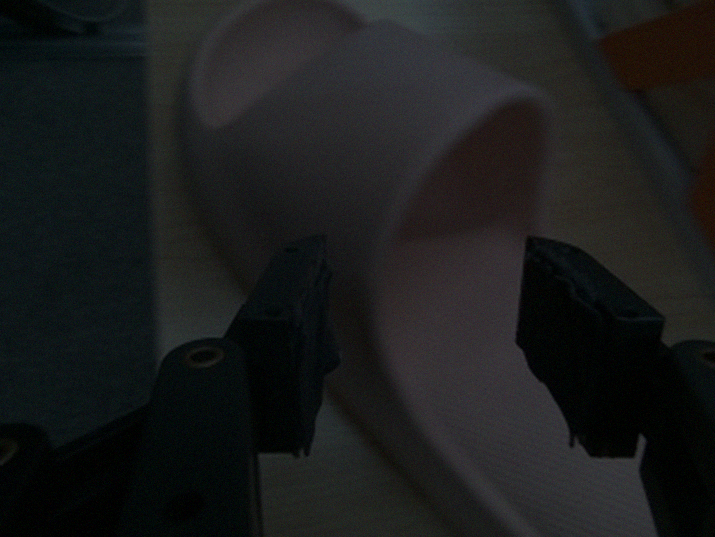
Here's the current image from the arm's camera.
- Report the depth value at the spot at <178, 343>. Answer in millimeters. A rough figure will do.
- ~171 mm
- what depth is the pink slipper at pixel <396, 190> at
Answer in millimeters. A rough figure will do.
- ~130 mm
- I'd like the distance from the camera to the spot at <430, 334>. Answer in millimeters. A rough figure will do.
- ~186 mm
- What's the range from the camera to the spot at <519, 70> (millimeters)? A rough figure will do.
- ~262 mm
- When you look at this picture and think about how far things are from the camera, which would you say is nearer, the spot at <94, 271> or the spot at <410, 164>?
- the spot at <410, 164>
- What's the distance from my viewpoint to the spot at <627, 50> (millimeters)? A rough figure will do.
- ~243 mm
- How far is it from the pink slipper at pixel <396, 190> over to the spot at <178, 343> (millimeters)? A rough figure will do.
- ~96 mm
